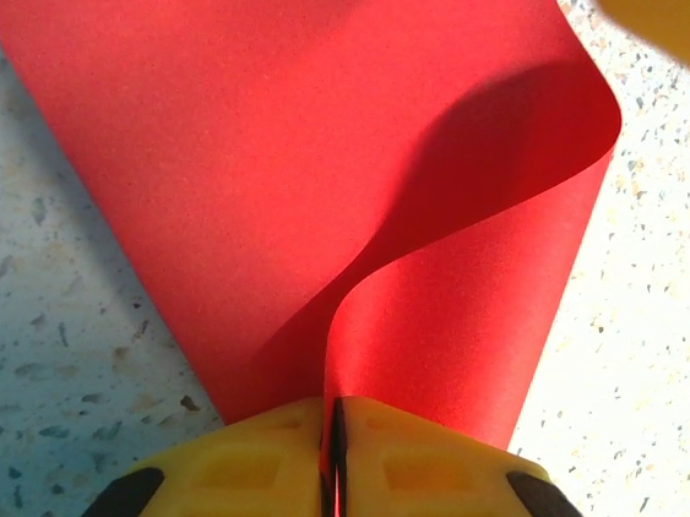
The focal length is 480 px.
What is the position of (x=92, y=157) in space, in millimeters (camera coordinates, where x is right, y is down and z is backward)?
(-36, -15, -67)

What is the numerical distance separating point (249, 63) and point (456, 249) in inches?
2.15

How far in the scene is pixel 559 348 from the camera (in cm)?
12.6

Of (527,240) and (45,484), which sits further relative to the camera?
(527,240)

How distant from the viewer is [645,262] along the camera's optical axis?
0.451ft

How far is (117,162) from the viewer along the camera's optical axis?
6.8 cm

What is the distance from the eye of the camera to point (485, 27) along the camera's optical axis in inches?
3.80

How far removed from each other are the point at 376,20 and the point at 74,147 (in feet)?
0.183

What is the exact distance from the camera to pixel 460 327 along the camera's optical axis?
0.336 feet

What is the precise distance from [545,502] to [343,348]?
43 mm

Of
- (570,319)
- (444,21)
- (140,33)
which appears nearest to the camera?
(140,33)

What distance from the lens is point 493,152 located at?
102 mm

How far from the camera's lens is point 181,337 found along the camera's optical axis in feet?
0.256

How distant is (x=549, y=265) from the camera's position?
0.113 metres

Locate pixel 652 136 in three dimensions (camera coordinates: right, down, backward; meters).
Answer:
(0.082, -0.033, -0.129)

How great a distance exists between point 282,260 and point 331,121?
0.026 m

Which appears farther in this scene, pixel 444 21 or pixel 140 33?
pixel 444 21

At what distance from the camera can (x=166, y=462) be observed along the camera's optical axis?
0.064 meters

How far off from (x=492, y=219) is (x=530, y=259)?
0.015m

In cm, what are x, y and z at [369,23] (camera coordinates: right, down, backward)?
(0.4, -4.2, -8.5)

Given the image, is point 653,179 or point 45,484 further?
point 653,179

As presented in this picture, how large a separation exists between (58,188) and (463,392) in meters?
0.087

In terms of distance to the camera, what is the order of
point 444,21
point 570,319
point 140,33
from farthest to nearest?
point 570,319 > point 444,21 > point 140,33
